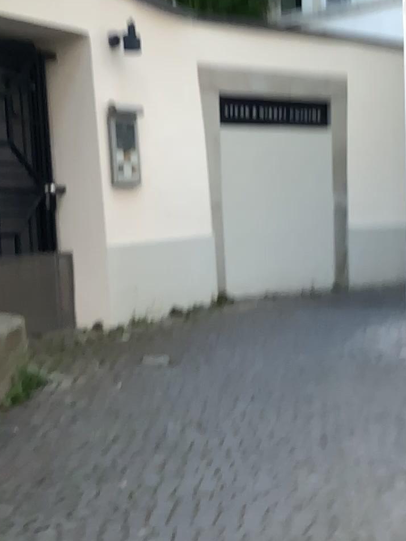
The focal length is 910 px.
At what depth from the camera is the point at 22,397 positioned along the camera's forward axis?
16.0ft

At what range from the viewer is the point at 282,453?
156 inches

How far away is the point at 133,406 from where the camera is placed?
4710 millimetres

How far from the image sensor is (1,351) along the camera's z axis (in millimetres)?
4697
